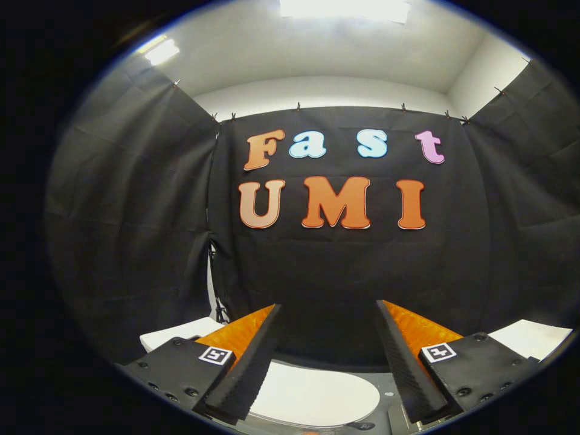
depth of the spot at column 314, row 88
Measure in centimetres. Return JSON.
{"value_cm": 162.4}

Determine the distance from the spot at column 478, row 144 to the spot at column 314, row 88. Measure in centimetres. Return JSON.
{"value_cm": 163.3}

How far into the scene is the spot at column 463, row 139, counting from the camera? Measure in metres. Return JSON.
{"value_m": 0.899}

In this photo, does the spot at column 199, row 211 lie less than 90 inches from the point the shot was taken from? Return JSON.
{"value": true}

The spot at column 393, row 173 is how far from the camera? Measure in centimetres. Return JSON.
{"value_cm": 103.2}

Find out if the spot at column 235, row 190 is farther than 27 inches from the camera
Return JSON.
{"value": true}

